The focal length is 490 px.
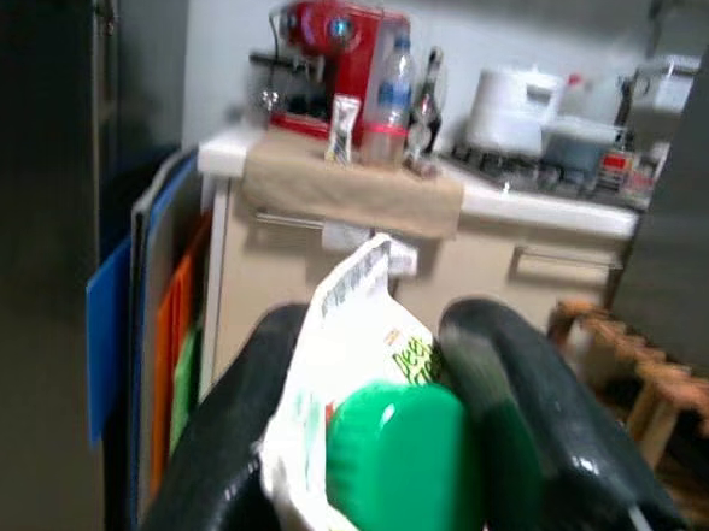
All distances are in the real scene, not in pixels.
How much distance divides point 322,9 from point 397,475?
3.390 ft

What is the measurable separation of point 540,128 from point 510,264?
14.57 inches

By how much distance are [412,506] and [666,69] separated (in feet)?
4.309

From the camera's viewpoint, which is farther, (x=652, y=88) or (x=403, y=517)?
(x=652, y=88)

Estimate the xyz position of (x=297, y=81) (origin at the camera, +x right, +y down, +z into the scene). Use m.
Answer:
(-0.126, -0.405, 1.076)

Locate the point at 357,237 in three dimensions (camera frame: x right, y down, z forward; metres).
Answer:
(0.004, -0.043, 0.761)

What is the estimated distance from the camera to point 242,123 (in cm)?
107.7

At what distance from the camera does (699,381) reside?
26.25 inches

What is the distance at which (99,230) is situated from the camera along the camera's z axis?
0.672 metres

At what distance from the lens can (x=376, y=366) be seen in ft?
0.303

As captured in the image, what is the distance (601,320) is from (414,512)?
2.866 ft

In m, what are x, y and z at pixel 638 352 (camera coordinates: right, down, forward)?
(0.429, 0.131, 0.743)

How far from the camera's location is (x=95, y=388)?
0.618 metres

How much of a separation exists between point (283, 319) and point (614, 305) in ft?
2.984

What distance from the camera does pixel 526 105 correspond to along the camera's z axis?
3.386ft

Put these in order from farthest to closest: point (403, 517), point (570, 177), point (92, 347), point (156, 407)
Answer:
point (570, 177) → point (156, 407) → point (92, 347) → point (403, 517)

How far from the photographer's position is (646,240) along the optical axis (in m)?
0.808

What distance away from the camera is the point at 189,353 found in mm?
819

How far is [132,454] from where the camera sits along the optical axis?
0.643 metres

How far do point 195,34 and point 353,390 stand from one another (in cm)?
121.1

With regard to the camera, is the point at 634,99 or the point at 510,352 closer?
the point at 510,352

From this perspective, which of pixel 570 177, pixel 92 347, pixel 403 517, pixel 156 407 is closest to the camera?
pixel 403 517

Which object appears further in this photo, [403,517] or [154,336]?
[154,336]
